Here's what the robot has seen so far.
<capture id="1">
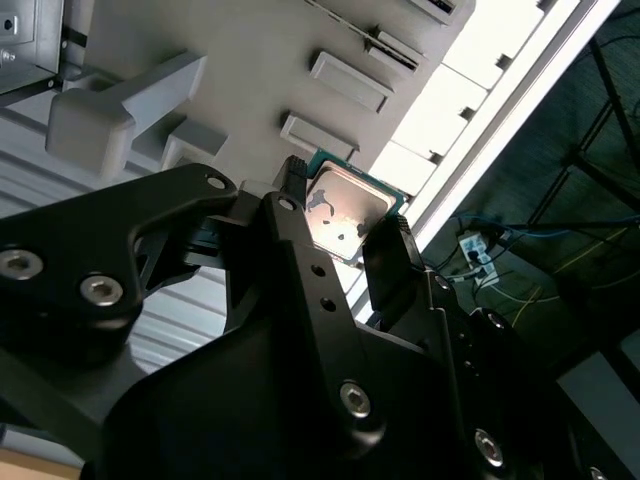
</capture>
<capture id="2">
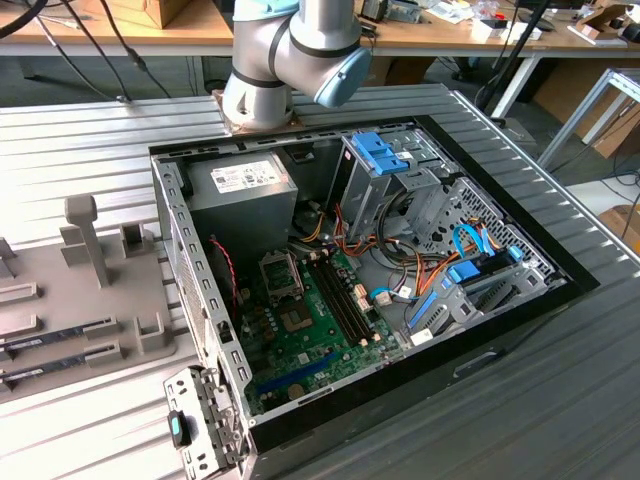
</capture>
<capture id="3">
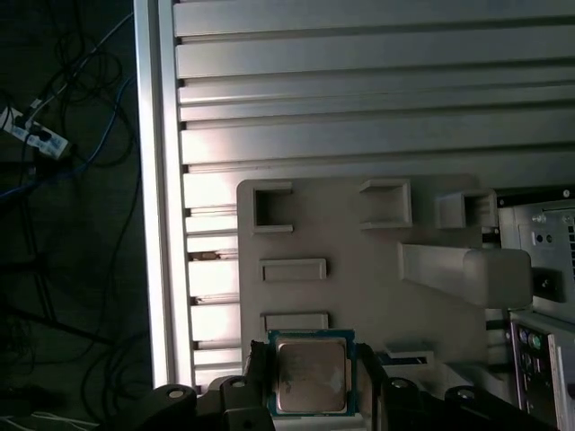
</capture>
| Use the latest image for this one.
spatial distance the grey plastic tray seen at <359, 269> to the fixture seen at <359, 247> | 2.0 centimetres. |
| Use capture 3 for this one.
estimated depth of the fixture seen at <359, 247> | 31.5 centimetres. |
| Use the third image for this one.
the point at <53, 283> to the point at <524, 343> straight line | 129.3 centimetres. |
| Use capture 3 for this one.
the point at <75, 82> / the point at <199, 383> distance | 122.1 centimetres. |
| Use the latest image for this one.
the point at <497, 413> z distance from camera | 9.4 centimetres. |
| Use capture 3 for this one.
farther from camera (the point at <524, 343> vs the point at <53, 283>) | The point at <53, 283>. |
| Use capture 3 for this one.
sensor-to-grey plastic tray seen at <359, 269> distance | 31.4 centimetres. |
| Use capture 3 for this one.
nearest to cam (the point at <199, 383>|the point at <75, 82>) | The point at <199, 383>. |
